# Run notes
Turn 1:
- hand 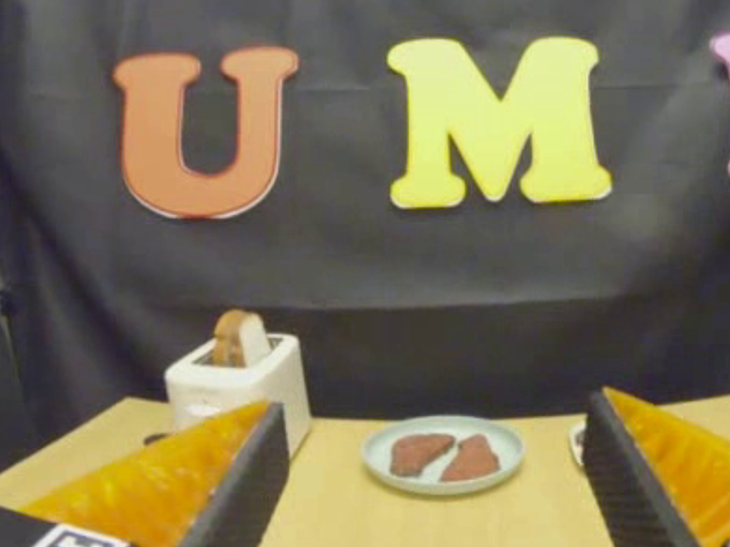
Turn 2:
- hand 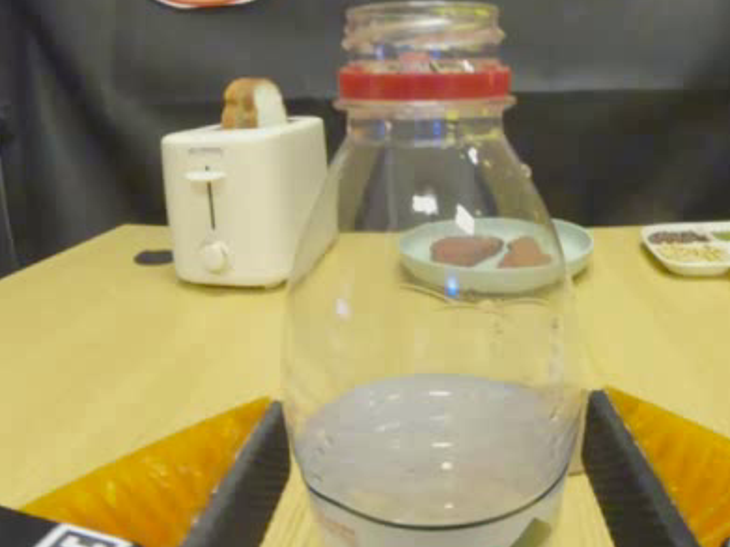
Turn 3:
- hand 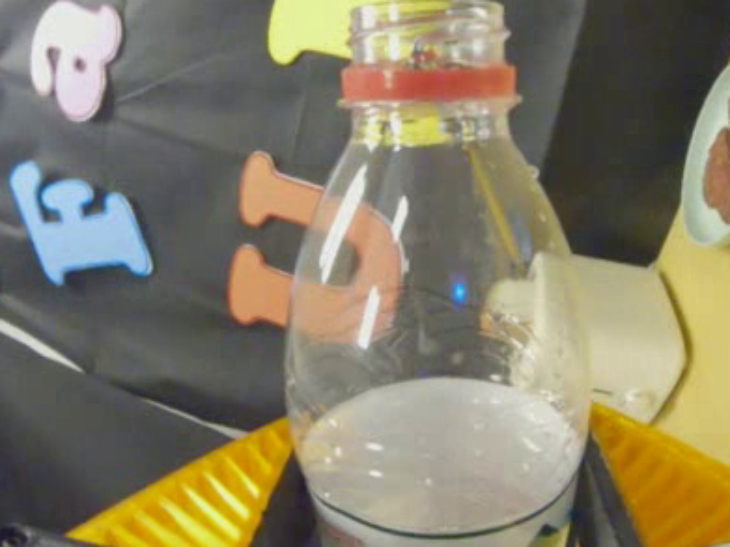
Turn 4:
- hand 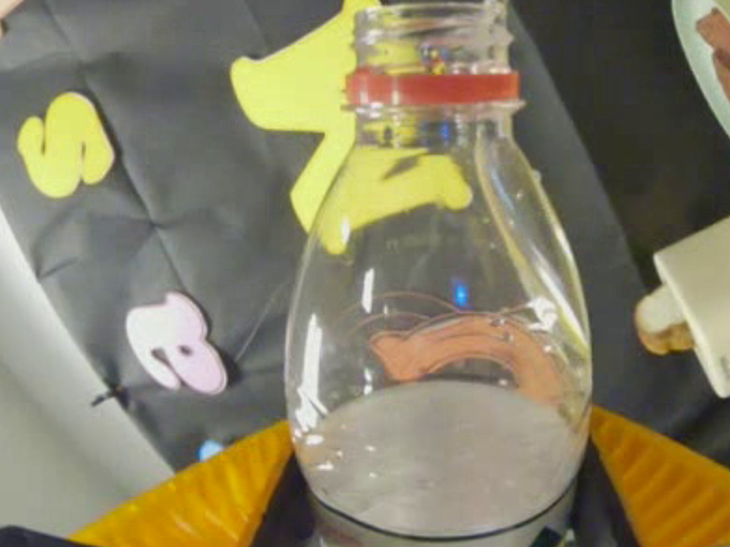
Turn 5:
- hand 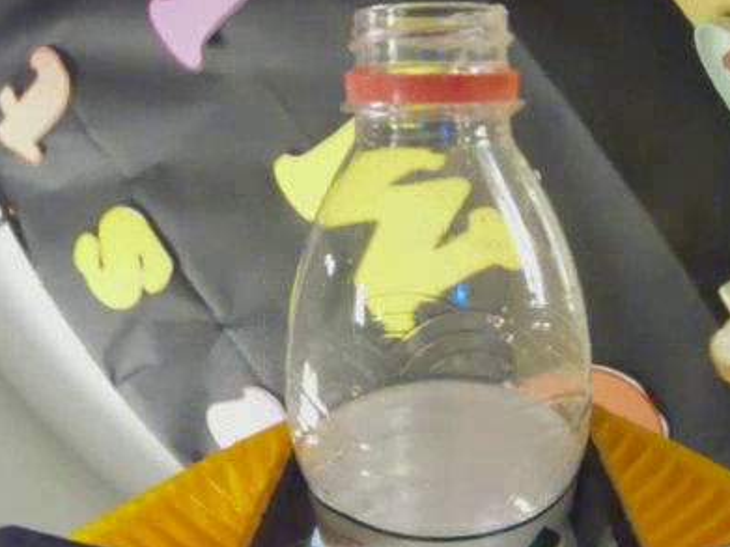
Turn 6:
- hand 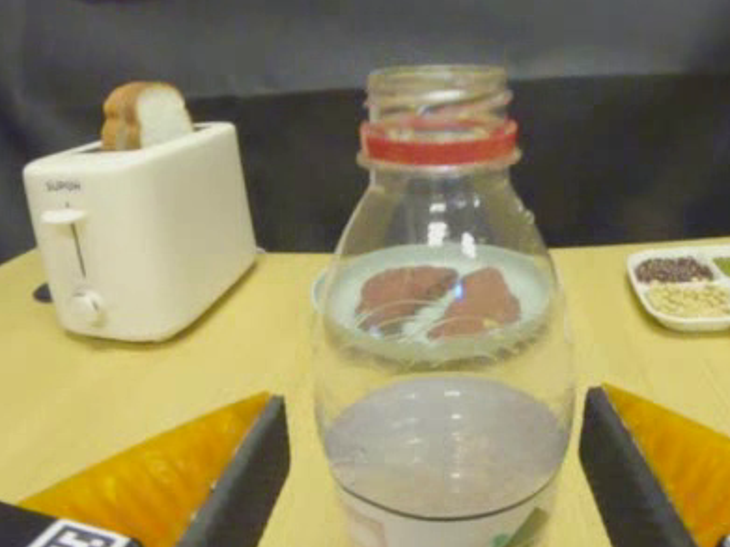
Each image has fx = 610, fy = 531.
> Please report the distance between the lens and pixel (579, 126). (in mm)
roughly 636 millimeters
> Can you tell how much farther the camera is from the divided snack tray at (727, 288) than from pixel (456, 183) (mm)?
roughly 331 millimeters
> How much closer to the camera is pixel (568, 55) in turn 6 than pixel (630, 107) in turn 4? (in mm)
95 millimeters
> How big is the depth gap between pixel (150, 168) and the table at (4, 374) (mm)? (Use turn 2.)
roughly 462 millimeters
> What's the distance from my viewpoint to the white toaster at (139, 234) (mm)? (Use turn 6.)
roughly 434 millimeters
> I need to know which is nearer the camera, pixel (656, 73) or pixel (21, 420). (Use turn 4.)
pixel (656, 73)
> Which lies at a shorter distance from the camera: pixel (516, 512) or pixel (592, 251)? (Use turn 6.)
pixel (516, 512)
